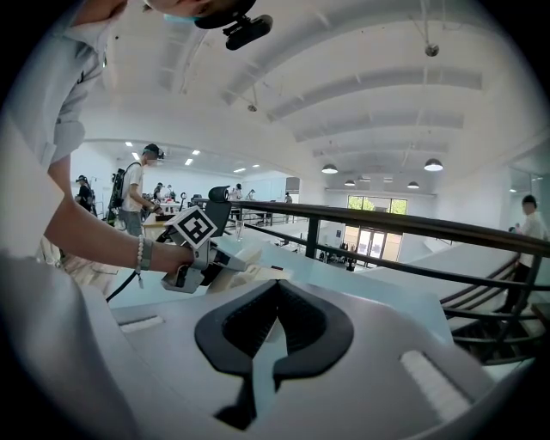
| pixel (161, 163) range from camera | 14.0 ft |
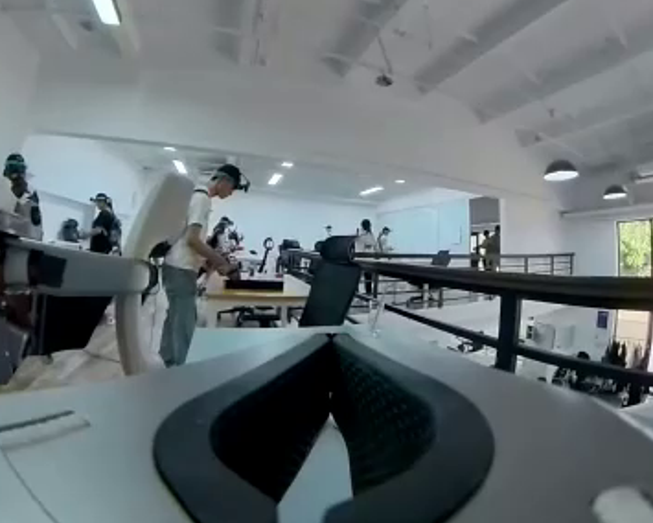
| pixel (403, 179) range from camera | 14.4 ft |
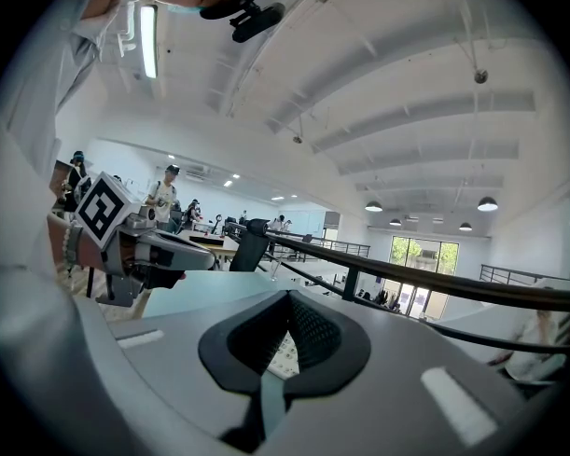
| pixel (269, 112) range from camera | 8.9 ft |
